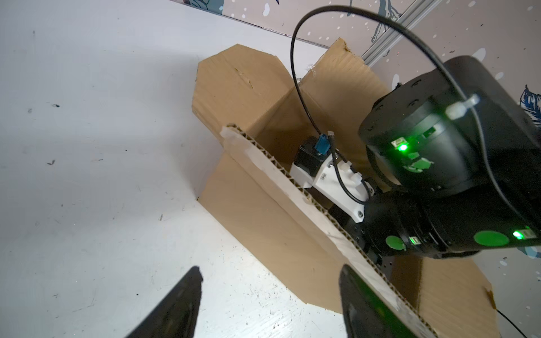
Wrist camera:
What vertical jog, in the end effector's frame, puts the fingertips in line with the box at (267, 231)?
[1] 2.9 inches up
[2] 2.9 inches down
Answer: [2] 2.9 inches down
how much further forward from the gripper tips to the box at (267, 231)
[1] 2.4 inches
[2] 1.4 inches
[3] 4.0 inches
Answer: [3] 4.0 inches
